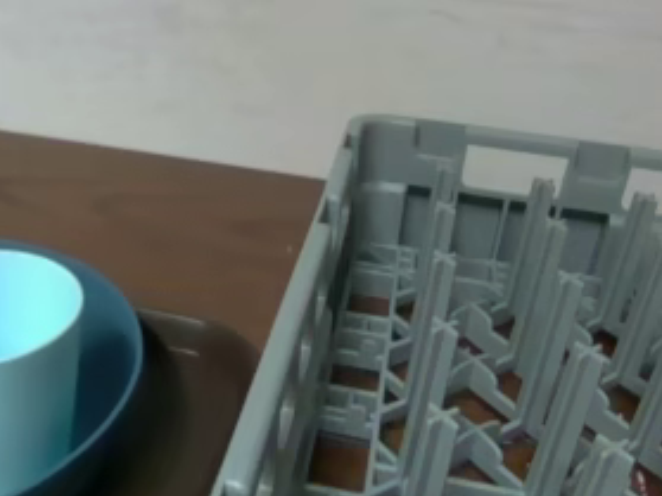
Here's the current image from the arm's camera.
Is the distance from the camera to point [406, 141] smaller than the distance from the camera to point [191, 162]? Answer yes or no. Answer: Yes
What is the distance between the camera and point [615, 205]? Answer: 45.8 cm
What distance separates point [1, 39] from the camera? Answer: 60.7 cm
Which sits closer to the camera, point [288, 224] or point [594, 160], in this frame? Answer: Point [594, 160]
What is the true 3D distance from point [406, 141] to point [656, 55]? Answer: 20.2 cm
What's the range from the camera to point [656, 55]? Answer: 53.9 cm
